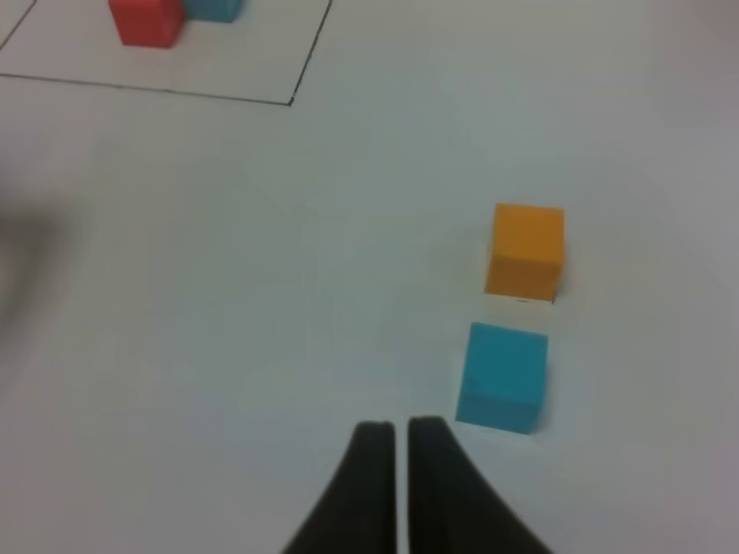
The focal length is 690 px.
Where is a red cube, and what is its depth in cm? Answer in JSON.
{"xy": [150, 23], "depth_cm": 53.7}
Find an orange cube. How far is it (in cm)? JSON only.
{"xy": [527, 259], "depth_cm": 39.2}
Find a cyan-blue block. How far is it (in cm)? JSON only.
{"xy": [504, 381], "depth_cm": 35.0}
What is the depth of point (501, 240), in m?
0.40
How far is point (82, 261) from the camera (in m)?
0.44
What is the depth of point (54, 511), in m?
0.35
